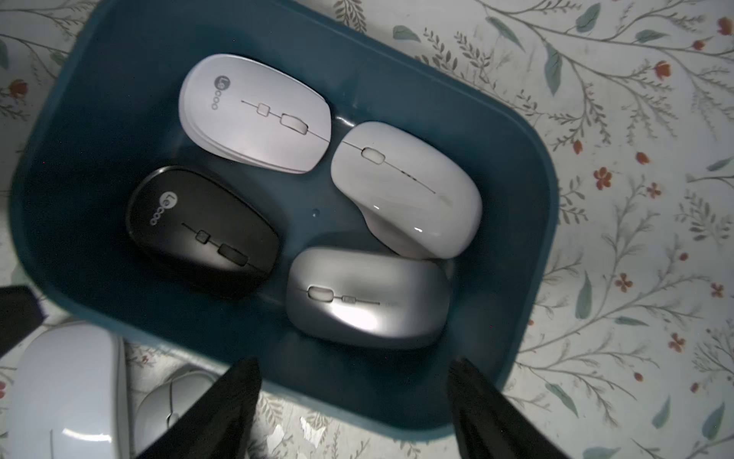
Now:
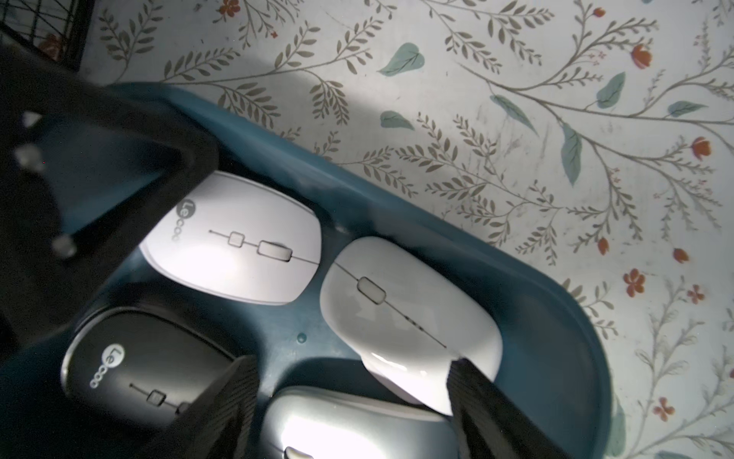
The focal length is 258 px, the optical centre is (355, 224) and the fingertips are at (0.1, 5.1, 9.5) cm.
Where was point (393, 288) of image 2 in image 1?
[391, 153]
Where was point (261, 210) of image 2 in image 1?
[282, 91]
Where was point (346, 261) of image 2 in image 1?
[351, 139]
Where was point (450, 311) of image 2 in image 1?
[440, 170]
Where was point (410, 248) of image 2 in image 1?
[401, 127]
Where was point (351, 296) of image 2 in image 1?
[356, 162]
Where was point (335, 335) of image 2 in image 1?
[343, 200]
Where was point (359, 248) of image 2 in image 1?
[360, 129]
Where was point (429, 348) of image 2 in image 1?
[422, 194]
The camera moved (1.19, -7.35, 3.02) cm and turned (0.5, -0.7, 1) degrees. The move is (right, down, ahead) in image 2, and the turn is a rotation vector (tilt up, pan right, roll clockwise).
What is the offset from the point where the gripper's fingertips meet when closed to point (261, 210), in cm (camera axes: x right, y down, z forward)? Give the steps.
Match in image 1: (282, 91)
Lens distortion: small
With the camera's turn undone = (282, 91) rotated by (-0.5, 0.7, -1) degrees = (283, 96)
Disparity in y = 96 − 210 = -114 px
Pixels from centre = 96 − 224 = -128 px
Depth = (focal length × move down − pixels from centre × move ahead) ÷ disparity = (258 × (-7.35) − (-128) × 3.02) ÷ (-114) = (-1896.3 − (-386.56)) ÷ (-114) = -1509.74 ÷ (-114) = 13.2 cm
Right of the camera = (x − centre x) × depth ÷ focal length = (261 − 355) × 13.2 ÷ 258 = -4.8 cm
Down from the camera = (y − centre y) × depth ÷ focal length = (210 − 224) × 13.2 ÷ 258 = -0.7 cm
Offset = (right, down, depth) − fingertips = (-4.8, -0.7, 13.2) − (0.1, 5.1, 9.5) = (-4.9, -5.8, 3.7) cm
If I closed now, would that point be between the fingertips? no
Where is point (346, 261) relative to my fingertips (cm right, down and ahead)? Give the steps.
Match in image 1: (351, 139)
Lens distortion: small, but non-square pixels can throw off triangulation
Estimated depth ≈ 14.2 cm
Right of the camera = (x − centre x) × depth ÷ focal length = (346 − 355) × 14.2 ÷ 258 = -0.5 cm
Down from the camera = (y − centre y) × depth ÷ focal length = (261 − 224) × 14.2 ÷ 258 = 2.0 cm
Offset = (right, down, depth) − fingertips = (-0.5, 2.0, 14.2) − (0.1, 5.1, 9.5) = (-0.6, -3.1, 4.7) cm
If I closed now, would that point be between the fingertips? no
